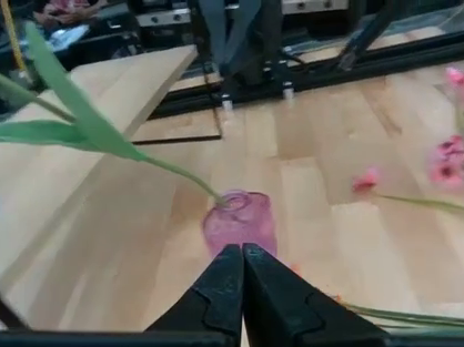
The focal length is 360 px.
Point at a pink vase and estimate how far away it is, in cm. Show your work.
Location: (241, 220)
Edge pixels: (202, 223), (274, 222)
Size in pixels = √((274 - 202)² + (223 - 222)²) = 72 px
Physical size ≈ 6.5 cm
Distance = focal length × physical size / size in pixels = 360 × 6.5 / 72 = 32.5 cm
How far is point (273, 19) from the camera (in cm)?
27.5
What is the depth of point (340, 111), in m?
0.536
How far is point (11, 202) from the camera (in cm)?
27.1
